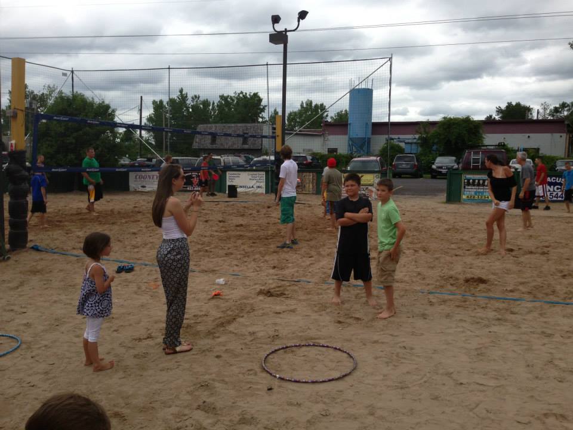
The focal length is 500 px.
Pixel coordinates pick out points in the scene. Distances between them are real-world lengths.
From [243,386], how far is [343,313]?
200 centimetres

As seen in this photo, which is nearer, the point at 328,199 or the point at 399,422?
the point at 399,422

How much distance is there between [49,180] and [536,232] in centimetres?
1701

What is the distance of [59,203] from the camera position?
16125mm

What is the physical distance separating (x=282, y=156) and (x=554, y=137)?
118 feet

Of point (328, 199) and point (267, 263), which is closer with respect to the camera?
point (267, 263)

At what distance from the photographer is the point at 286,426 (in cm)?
318

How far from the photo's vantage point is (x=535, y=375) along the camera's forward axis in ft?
12.7

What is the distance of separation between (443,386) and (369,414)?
2.35 ft

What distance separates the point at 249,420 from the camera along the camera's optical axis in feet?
10.7

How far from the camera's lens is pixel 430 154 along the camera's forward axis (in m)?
36.6

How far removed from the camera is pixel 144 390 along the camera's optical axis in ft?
12.2

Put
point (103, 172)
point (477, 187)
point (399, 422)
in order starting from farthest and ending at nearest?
point (103, 172), point (477, 187), point (399, 422)

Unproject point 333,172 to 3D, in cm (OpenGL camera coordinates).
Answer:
(103, 94, -1109)

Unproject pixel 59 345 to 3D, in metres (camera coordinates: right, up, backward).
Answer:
(-2.07, -1.19, -4.61)

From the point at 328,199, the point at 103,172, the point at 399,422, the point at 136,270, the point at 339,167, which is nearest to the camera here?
the point at 399,422

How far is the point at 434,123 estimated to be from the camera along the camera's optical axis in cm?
3991

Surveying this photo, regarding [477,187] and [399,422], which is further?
[477,187]

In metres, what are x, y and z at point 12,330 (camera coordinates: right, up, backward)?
(-2.72, -1.14, -4.99)

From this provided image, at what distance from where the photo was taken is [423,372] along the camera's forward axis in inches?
156

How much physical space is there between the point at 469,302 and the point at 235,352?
2.96m

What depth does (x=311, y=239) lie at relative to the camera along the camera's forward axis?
986 cm

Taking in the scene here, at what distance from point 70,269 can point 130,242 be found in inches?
76.2
